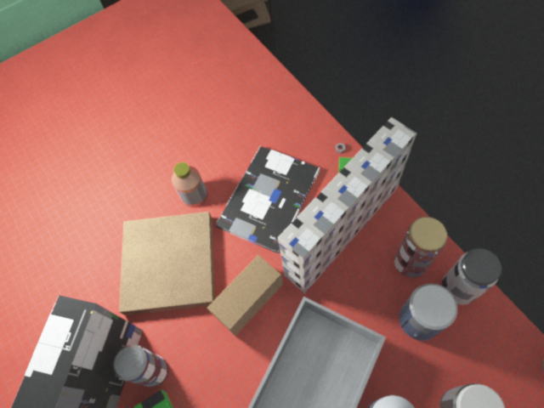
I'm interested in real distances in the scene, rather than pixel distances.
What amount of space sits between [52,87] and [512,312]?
1.127m

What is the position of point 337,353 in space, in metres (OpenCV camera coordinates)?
(0.116, 0.263, 0.819)

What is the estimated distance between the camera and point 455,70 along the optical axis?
2207 mm

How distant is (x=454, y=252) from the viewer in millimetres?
886

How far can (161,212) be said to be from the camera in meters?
0.970

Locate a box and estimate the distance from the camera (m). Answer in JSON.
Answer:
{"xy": [345, 205], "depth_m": 0.723}

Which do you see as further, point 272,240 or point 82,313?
point 272,240

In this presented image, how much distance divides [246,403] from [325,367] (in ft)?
0.489

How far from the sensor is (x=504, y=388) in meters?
0.778

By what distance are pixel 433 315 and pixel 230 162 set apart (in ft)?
1.692

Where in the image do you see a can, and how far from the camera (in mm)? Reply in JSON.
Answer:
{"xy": [140, 366], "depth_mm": 707}

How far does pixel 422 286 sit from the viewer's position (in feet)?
2.467

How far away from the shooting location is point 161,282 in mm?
872

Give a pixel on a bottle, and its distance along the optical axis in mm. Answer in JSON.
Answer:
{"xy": [189, 185], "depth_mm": 894}

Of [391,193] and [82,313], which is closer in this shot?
[82,313]

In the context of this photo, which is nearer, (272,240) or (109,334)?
(109,334)

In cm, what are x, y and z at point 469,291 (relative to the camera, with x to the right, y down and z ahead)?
(32.6, 14.5, 76.6)

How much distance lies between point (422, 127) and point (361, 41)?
0.581 meters

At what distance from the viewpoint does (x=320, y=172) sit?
982 millimetres

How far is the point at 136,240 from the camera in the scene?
0.913 m
